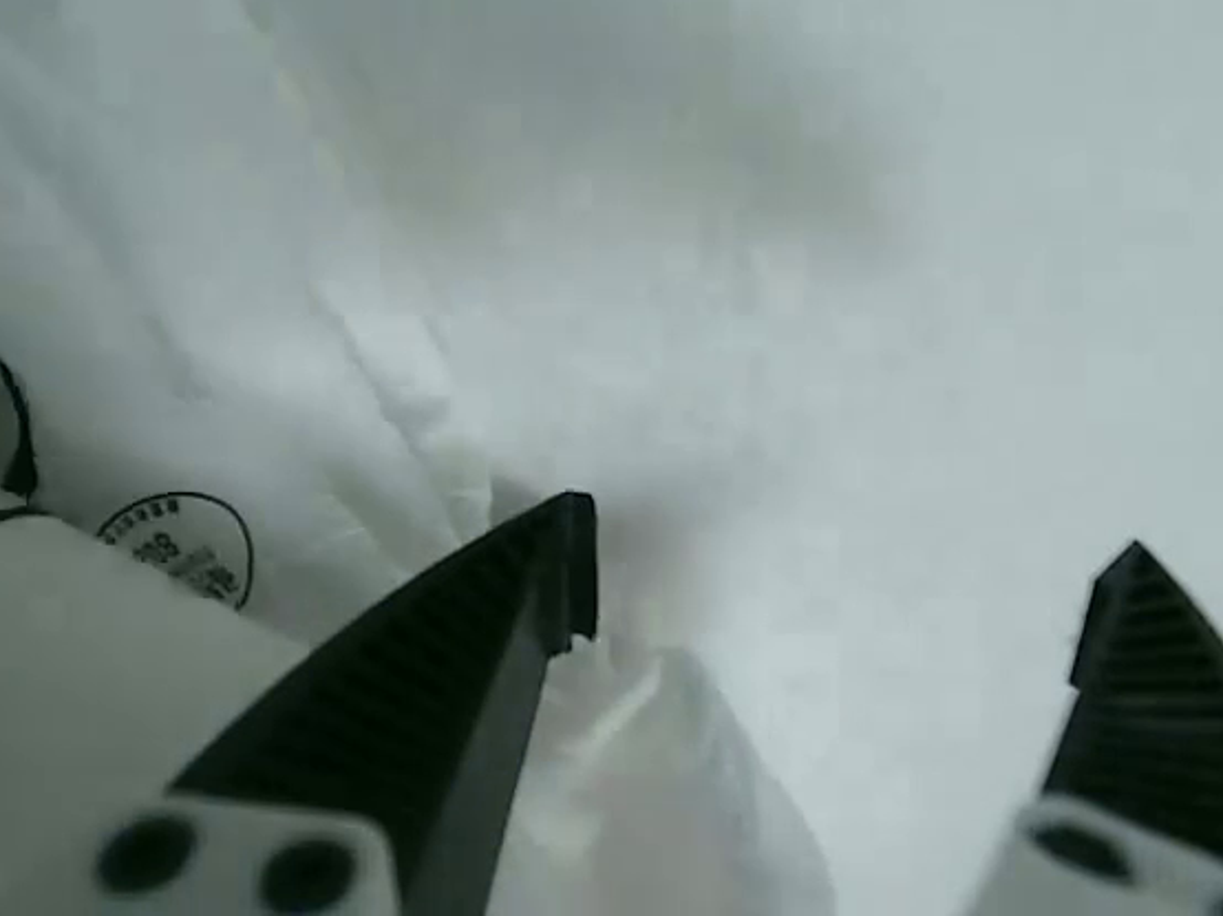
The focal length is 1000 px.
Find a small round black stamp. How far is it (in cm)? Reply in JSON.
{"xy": [184, 548], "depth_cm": 18.2}
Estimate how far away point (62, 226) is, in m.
0.16
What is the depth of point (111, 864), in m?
0.07
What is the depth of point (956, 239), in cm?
15.6
